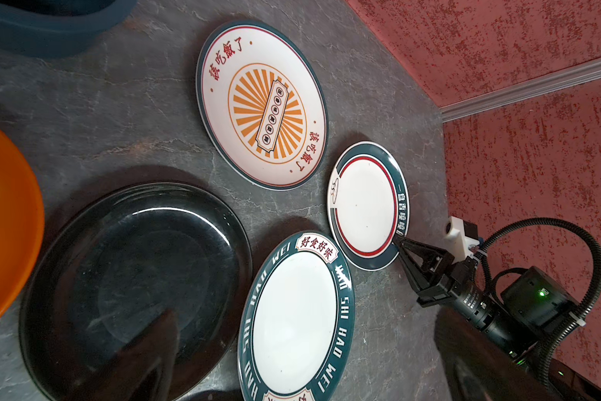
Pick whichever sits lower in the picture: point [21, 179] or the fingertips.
The fingertips

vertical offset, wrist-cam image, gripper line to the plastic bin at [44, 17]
Up 9.4 cm

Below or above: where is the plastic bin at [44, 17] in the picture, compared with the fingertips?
Above

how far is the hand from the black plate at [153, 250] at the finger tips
16.2 cm

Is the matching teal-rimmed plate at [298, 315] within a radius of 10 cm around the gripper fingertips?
Nope

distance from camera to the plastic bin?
12.5 cm

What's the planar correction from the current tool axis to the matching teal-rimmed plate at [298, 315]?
Left 0.8 cm / down 18.0 cm

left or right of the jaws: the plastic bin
Left

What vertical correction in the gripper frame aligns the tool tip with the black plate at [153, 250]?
Down 5.4 cm

